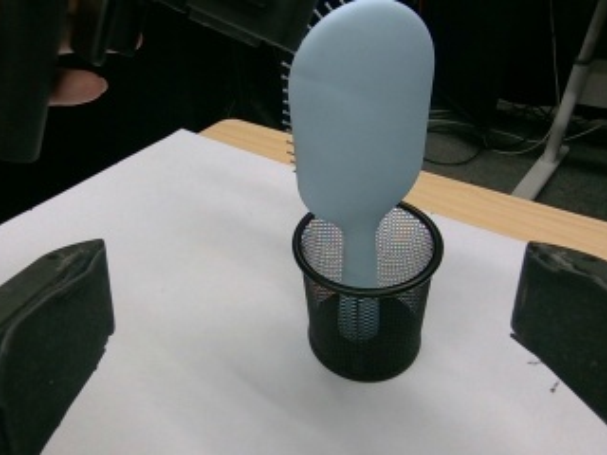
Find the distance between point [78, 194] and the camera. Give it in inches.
Somewhere near 19.7 inches.

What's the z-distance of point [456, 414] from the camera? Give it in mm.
Roughly 269 millimeters from the viewpoint.

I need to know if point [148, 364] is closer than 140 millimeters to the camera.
No

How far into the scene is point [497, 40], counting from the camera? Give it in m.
Its depth is about 1.449 meters.

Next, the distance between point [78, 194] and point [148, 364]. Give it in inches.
11.6 inches

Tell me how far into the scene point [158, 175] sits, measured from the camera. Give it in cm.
The depth is 52.4 centimeters.

